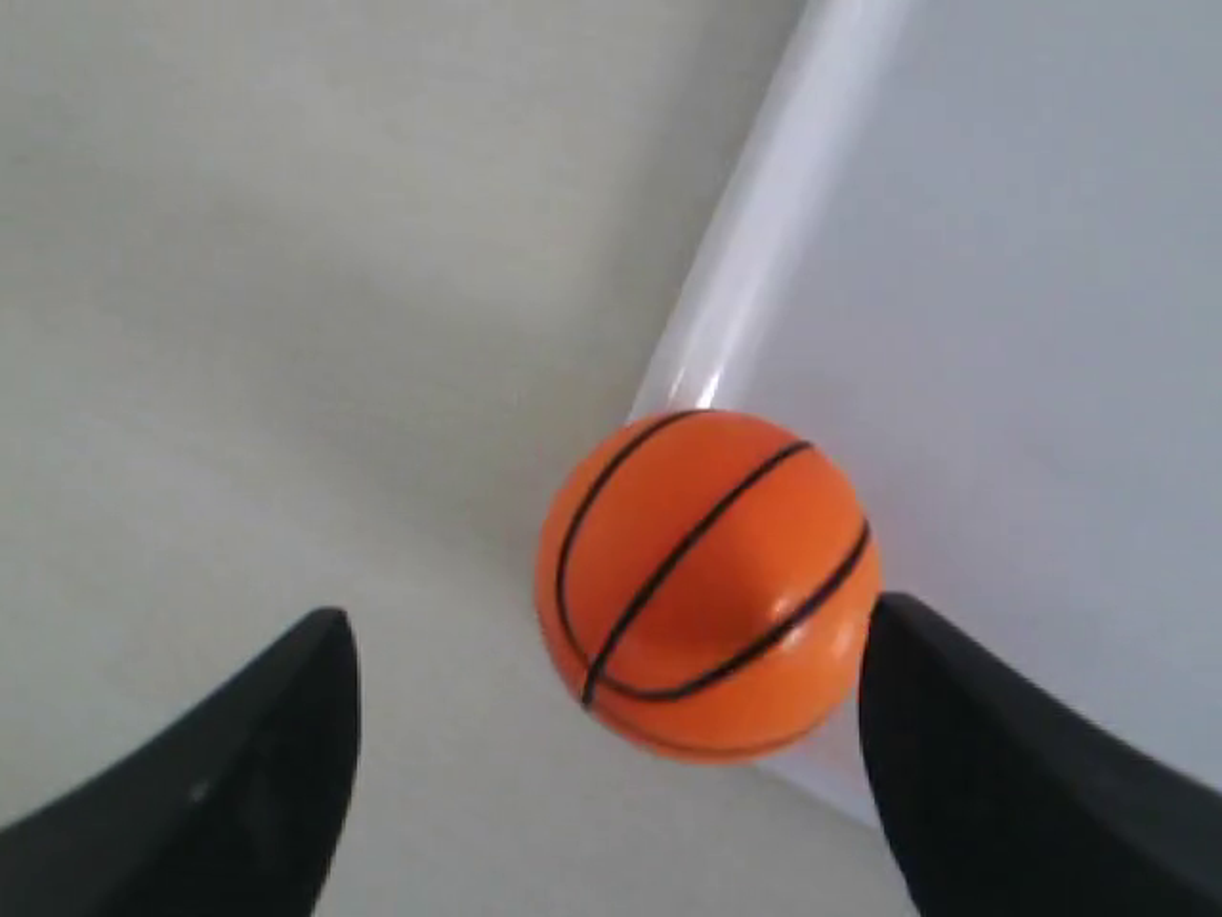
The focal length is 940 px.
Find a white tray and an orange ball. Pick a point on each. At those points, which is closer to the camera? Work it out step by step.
White tray: at (1070, 383), depth ≈ 18.4 cm
Orange ball: at (707, 583), depth ≈ 14.2 cm
Comparison: 14.2 < 18.4
Closer: orange ball
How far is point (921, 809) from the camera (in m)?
0.103
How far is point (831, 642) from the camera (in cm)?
14.3
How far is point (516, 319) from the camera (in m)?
0.217
